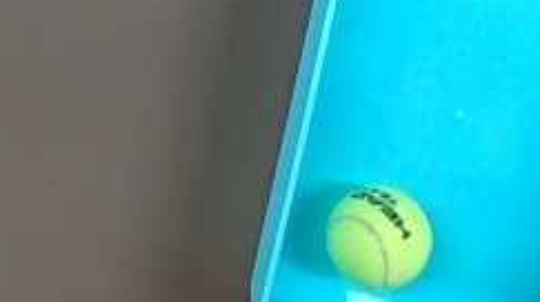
I'd like the distance from the camera to the tennis ball near <381, 232>. 52.7 cm
Tell me if the tennis ball near <381, 232> would slide into a 3 cm opening without touching the sides. (Y/N) N
I'd like the distance from the camera to the blue bin near <538, 21>. 57.1 cm
